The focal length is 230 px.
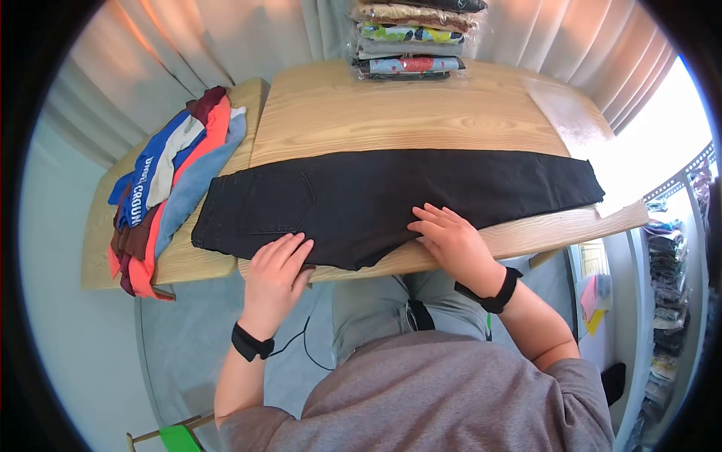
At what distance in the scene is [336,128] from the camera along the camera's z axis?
410 millimetres

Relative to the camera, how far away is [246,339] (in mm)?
250

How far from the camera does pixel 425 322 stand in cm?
39.4

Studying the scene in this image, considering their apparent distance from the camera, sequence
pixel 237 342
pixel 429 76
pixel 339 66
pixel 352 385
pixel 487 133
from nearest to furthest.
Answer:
pixel 352 385 < pixel 237 342 < pixel 487 133 < pixel 429 76 < pixel 339 66

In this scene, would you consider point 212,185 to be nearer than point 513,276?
No

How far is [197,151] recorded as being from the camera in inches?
15.58

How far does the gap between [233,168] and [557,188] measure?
670mm

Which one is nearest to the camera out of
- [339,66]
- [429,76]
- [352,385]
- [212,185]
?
[352,385]

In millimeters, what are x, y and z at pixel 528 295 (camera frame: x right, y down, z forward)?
(215, 85, 261)

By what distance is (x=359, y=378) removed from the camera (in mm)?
213

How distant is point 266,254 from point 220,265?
0.476 feet

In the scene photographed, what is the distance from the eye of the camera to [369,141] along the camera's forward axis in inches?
15.34

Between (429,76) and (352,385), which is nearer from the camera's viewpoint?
(352,385)

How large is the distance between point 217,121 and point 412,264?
566 millimetres

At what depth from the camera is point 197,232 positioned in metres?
0.316

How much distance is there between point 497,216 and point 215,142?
59.6 cm

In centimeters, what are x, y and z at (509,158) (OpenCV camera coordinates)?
(25.9, -14.6, 36.8)

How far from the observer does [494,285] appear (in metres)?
0.259

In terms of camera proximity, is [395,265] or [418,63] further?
[418,63]

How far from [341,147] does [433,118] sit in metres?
0.197

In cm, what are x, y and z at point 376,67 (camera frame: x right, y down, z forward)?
(0.7, -36.5, 41.0)

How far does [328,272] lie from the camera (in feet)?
1.103

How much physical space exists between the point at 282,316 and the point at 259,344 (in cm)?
5.3
